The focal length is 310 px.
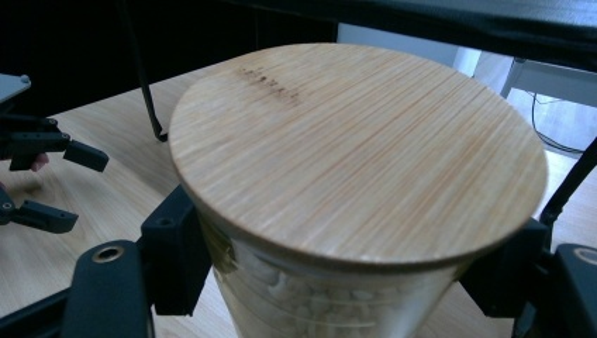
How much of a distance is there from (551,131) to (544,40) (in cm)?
214.4

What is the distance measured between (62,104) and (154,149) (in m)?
0.89

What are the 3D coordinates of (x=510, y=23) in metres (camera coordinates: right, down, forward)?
(0.094, -0.064, 0.134)

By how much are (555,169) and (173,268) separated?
1.661 ft

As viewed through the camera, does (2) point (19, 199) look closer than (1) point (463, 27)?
No

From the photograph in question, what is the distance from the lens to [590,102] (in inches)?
57.36

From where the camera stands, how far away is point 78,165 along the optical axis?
1.277ft

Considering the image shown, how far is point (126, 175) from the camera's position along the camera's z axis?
37.6 centimetres

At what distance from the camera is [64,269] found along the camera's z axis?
0.27m

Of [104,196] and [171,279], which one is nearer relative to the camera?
[171,279]

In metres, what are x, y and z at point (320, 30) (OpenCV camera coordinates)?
(0.133, -0.819, 1.808)

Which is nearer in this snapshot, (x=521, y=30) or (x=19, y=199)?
(x=521, y=30)

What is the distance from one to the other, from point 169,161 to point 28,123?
14.5cm

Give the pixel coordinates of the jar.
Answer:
[352,141]

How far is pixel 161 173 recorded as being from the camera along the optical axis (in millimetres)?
379

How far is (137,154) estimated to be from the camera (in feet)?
1.35

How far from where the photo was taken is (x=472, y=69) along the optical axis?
2140 mm

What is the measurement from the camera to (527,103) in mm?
2005
